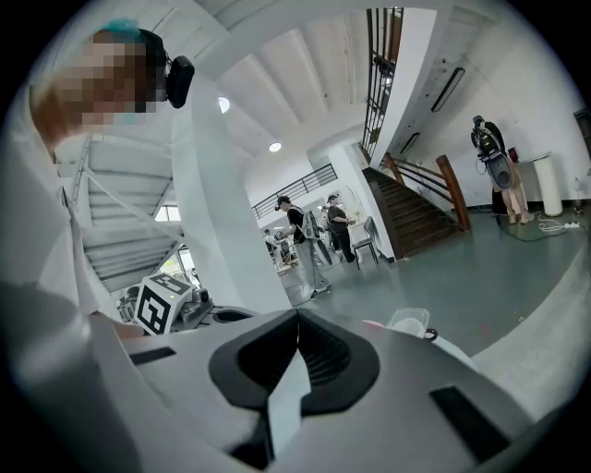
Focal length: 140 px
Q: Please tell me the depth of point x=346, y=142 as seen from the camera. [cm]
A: around 524.9cm
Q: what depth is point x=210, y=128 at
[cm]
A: around 51.5cm
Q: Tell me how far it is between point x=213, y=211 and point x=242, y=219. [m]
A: around 0.137m
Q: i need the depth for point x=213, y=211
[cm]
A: around 43.4cm
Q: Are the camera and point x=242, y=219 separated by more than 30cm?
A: yes
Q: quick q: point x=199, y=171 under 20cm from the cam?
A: no
